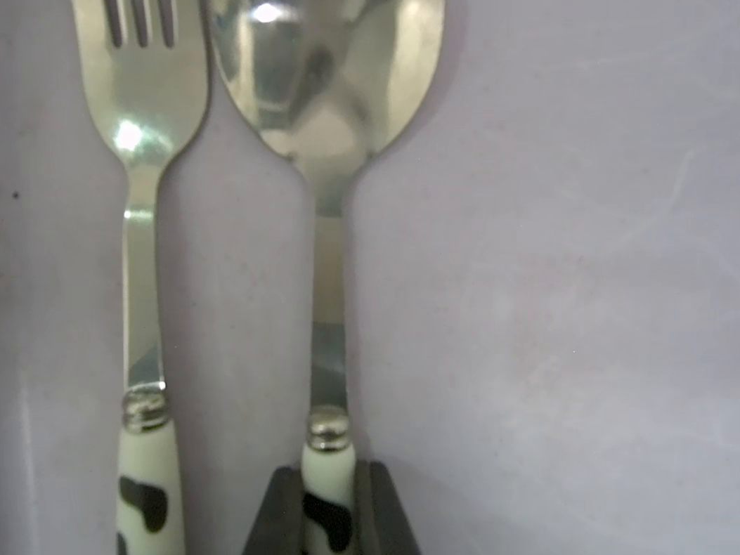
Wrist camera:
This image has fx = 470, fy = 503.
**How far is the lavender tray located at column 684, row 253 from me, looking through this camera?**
9.3 cm

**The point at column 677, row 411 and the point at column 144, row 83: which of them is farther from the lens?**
the point at column 677, row 411

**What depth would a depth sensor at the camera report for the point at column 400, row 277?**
9.2 cm

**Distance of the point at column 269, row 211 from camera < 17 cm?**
yes

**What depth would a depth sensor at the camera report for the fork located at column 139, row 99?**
8.0 cm

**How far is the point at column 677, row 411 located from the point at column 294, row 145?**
8.8 cm

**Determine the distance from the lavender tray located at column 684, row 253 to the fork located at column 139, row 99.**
10.4 cm

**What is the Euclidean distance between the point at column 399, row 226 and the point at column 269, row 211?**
2.5 cm

